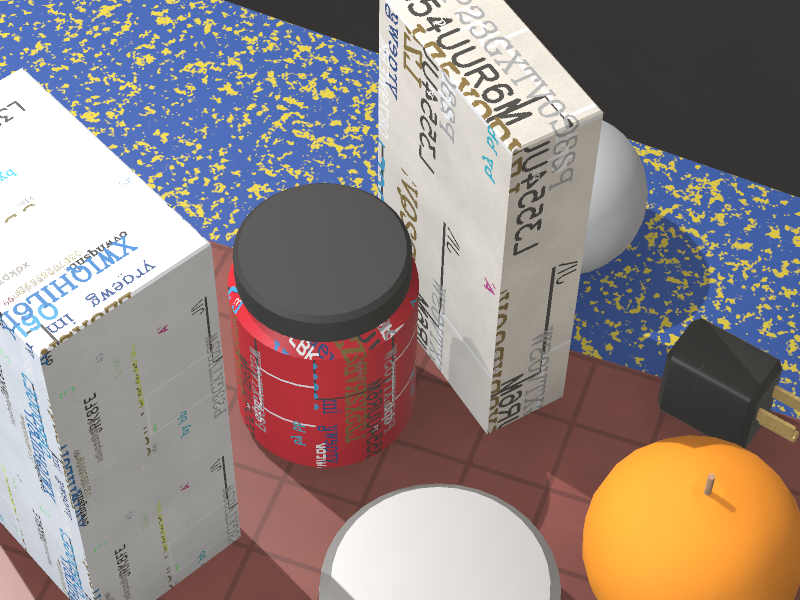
depth reading for the box at pixel (487, 194) (cm): 66.1
the charger at pixel (723, 386) depth estimate (cm): 73.2
the jar at pixel (324, 324) distance to camera (cm): 67.5
pixel (487, 224) depth value (cm): 67.2
pixel (568, 295) camera range (cm): 71.5
depth reading for pixel (465, 205) (cm): 68.2
